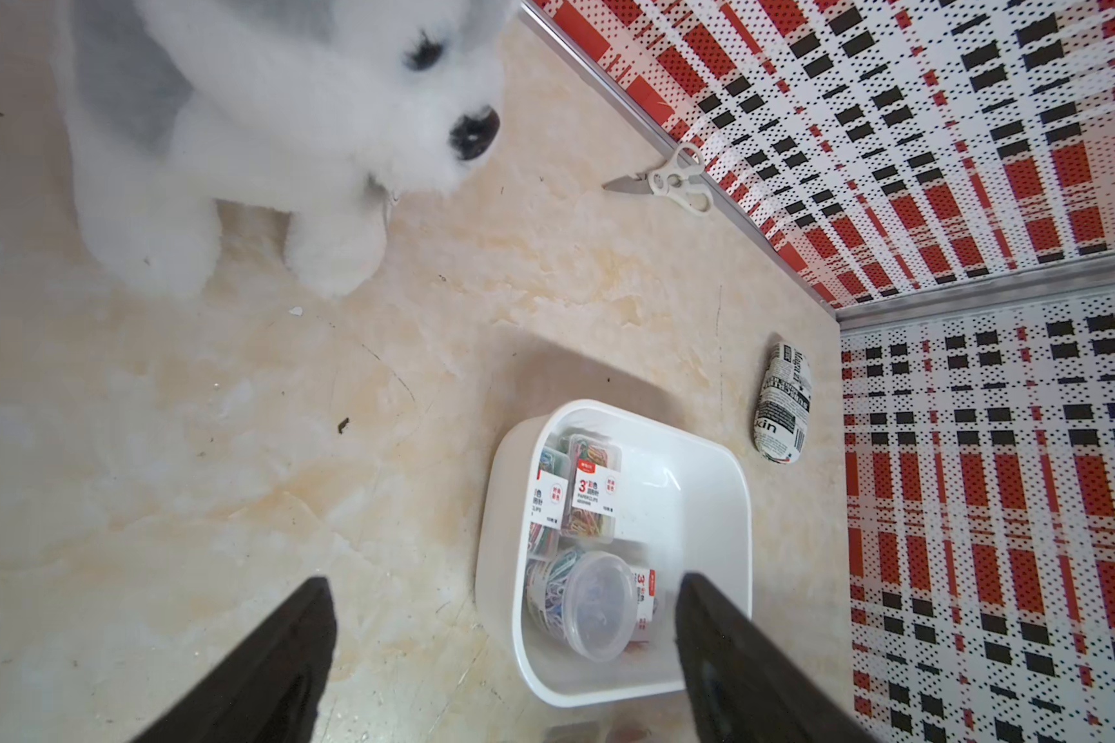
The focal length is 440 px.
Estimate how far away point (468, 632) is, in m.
0.284
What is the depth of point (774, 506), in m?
0.527
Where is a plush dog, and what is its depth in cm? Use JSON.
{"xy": [280, 138], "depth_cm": 12.7}
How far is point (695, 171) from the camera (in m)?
0.519
